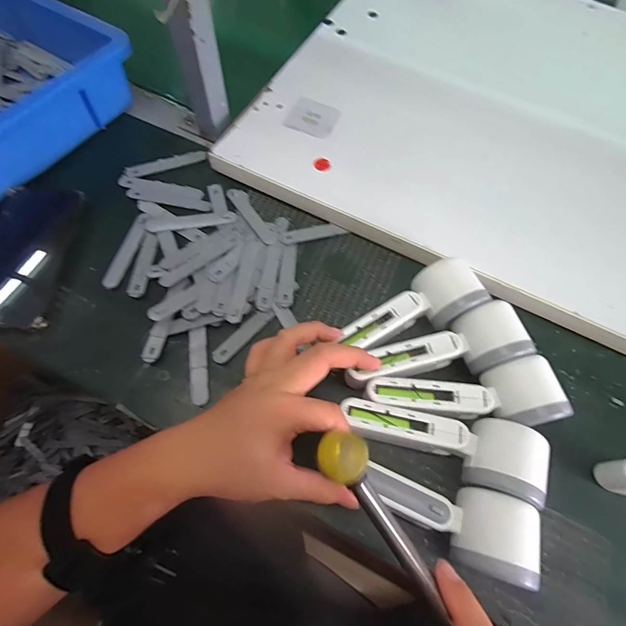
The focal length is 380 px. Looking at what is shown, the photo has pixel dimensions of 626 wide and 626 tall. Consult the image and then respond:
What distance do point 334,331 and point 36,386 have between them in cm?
80.4

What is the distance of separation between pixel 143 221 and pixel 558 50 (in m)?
0.659

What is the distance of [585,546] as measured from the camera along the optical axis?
312mm

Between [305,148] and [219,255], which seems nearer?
[219,255]

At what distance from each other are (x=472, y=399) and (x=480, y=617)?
0.485ft

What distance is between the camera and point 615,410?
364mm

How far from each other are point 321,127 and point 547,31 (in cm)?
42.5

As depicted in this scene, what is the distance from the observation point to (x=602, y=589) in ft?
0.986

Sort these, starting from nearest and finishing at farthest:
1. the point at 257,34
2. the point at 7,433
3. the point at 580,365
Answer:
the point at 580,365 → the point at 7,433 → the point at 257,34

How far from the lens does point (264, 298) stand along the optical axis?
377 millimetres

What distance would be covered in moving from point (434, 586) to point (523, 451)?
4.71 inches

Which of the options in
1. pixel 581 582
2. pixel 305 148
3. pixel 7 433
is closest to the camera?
pixel 581 582

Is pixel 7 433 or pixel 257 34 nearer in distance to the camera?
pixel 7 433

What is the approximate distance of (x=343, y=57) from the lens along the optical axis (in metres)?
0.512

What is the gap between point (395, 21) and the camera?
1.846 feet

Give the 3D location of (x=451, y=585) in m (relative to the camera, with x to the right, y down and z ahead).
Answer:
(0.082, 0.161, 0.223)

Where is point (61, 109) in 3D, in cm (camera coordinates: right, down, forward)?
(-27.4, -22.1, 40.8)

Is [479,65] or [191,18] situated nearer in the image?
[191,18]

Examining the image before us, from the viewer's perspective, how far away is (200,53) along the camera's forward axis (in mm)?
379

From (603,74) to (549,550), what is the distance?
676 mm

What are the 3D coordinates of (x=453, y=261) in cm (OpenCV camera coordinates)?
(13.3, -4.9, 35.4)

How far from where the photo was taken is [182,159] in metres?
0.454

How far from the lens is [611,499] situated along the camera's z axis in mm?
328
